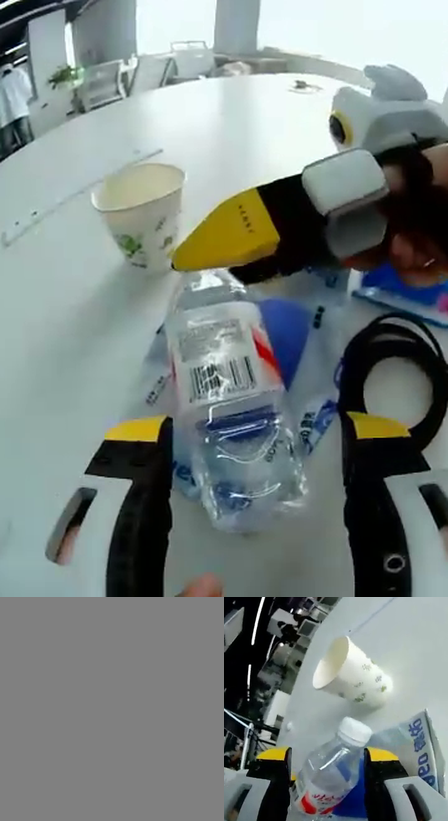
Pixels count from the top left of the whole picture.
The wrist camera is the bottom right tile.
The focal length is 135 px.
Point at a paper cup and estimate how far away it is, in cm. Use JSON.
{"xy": [352, 681], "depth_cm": 12.2}
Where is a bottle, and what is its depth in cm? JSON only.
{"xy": [333, 772], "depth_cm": 10.4}
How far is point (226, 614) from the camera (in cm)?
211.8
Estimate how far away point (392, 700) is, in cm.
14.5
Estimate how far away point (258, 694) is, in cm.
481.5
